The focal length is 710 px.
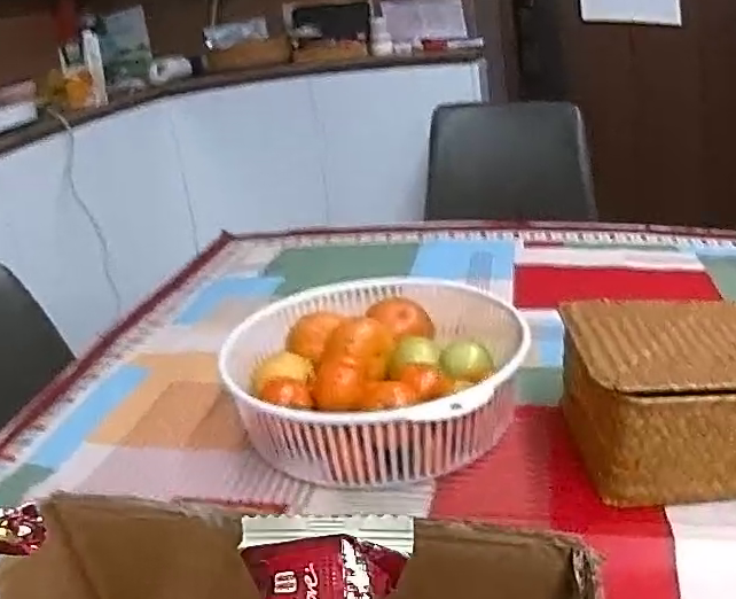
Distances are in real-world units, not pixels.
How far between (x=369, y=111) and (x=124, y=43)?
0.961 m

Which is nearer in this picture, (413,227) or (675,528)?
(675,528)

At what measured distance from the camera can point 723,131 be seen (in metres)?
2.146

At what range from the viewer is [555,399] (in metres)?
0.608

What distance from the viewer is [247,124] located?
1995mm

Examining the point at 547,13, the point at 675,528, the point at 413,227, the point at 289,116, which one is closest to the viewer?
the point at 675,528

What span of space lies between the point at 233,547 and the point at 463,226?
0.919 meters

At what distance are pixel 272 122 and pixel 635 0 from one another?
48.48 inches

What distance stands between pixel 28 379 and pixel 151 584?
2.458ft

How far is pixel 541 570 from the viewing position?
9.35 inches

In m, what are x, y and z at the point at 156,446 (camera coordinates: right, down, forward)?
(-0.188, 0.127, 0.598)

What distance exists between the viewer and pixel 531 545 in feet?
0.771

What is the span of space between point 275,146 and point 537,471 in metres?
1.639

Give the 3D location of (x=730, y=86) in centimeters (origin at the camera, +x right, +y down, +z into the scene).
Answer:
(119.7, -76.5, 208.1)

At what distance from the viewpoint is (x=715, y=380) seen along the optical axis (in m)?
0.437

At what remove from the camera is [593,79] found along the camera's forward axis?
2.191 metres

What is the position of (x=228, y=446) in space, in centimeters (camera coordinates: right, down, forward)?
(-11.9, 12.5, 58.9)

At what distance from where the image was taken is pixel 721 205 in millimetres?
2241

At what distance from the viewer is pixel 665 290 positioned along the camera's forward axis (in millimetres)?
833

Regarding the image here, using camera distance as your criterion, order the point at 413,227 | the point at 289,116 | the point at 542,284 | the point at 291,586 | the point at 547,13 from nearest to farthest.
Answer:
1. the point at 291,586
2. the point at 542,284
3. the point at 413,227
4. the point at 289,116
5. the point at 547,13

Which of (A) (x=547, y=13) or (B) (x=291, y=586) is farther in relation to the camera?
(A) (x=547, y=13)

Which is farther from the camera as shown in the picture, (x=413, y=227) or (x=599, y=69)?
(x=599, y=69)

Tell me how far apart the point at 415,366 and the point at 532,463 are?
0.118m
